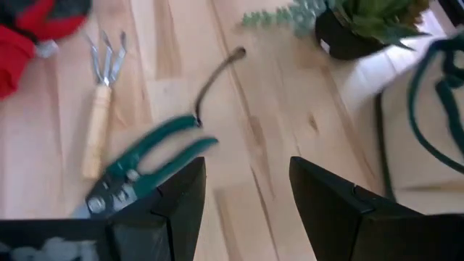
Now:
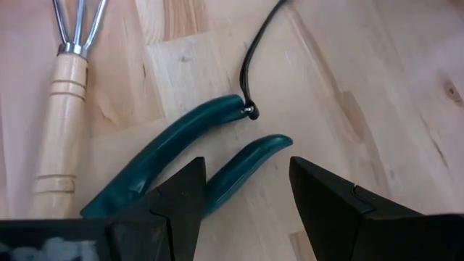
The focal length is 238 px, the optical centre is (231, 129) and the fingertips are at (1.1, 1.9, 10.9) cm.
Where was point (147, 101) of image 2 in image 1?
[143, 112]
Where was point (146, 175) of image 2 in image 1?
[138, 151]
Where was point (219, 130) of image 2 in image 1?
[180, 132]
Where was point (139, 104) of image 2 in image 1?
[138, 114]
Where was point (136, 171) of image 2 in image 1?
[136, 149]
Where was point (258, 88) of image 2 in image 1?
[205, 112]
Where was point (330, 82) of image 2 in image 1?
[246, 110]
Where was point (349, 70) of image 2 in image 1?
[258, 104]
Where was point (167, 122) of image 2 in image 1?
[153, 125]
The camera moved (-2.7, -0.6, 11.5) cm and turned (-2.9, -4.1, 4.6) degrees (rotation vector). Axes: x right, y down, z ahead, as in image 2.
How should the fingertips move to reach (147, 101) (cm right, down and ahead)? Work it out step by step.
In image 1: (143, 112)
Lens distortion: small
With the camera's turn undone = (143, 112) rotated by (2.9, 4.1, -4.6) degrees = (160, 107)
Shift in x = 160 − 147 = 13 px
Pixels from centre = 160 − 231 = -71 px
Depth = (focal length × move right − pixels from centre × move ahead) ÷ shift = (238 × (-2.7) − (-71) × 11.5) ÷ 13 = (-642.6 − (-816.5)) ÷ 13 = 173.9 ÷ 13 = 13.4 cm
Right of the camera = (x − centre x) × depth ÷ focal length = (147 − 231) × 13.4 ÷ 238 = -4.7 cm
Down from the camera = (y − centre y) × depth ÷ focal length = (101 − 129) × 13.4 ÷ 238 = -1.6 cm
From the fingertips = (right, down, depth) − fingertips = (-4.7, -1.6, 13.4) − (1.1, 1.9, 10.9) = (-5.8, -3.5, 2.5) cm
Between the fingers? no
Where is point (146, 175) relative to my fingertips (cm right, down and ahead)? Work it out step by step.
In image 1: (138, 151)
Lens distortion: small
With the camera's turn undone = (138, 151) rotated by (2.9, 4.1, -4.6) degrees = (159, 145)
Shift in y = 145 − 175 = -30 px
Pixels from centre = 145 − 129 = 16 px
Depth = (focal length × move down − pixels from centre × move ahead) ÷ shift = (238 × (-0.6) − 16 × 11.5) ÷ (-30) = (-142.8 − 184) ÷ (-30) = -326.8 ÷ (-30) = 10.9 cm
Right of the camera = (x − centre x) × depth ÷ focal length = (146 − 231) × 10.9 ÷ 238 = -3.9 cm
Down from the camera = (y − centre y) × depth ÷ focal length = (175 − 129) × 10.9 ÷ 238 = 2.1 cm
From the fingertips = (right, down, depth) − fingertips = (-3.9, 2.1, 10.9) − (1.1, 1.9, 10.9) = (-5.0, 0.2, 0.0) cm
Between the fingers? maybe
